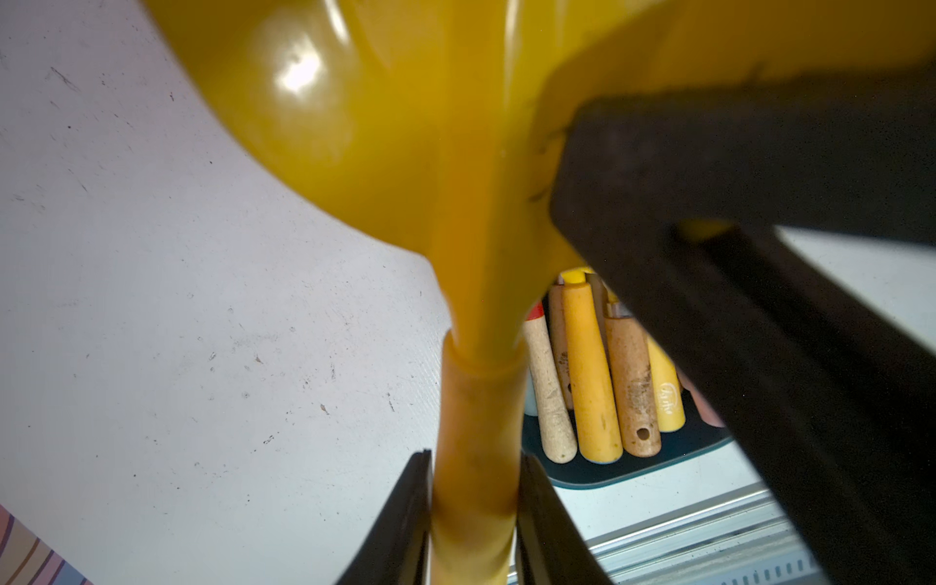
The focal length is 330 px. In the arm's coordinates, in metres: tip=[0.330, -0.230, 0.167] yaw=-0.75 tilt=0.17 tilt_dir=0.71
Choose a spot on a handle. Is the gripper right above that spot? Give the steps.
Handle: at (629, 354)
Going straight down, the gripper lands at: (469, 472)
Gap right in the image: about 0.094 m
Gap up in the image: about -0.013 m (as if seen from straight overhead; perspective puts the point's pixel above the landing spot)
Image right, in the arm's axes = (cos(yaw), sin(yaw)) = (cos(-0.75), sin(-0.75)) = (0.732, -0.682)
Image up, in the arm's axes = (-sin(yaw), cos(yaw)) = (0.682, 0.732)
Move = gap right * image right + gap up * image up = 0.094 * (0.732, -0.682) + (-0.013) * (0.682, 0.732) = (0.060, -0.074) m
Goal = tip + move = (0.330, -0.230) + (0.060, -0.074) = (0.390, -0.304) m
Distance to move = sqrt(0.060^2 + (-0.074)^2) = 0.095 m
Lined up (within 0.02 m)? 0.095 >= 0.02, so no
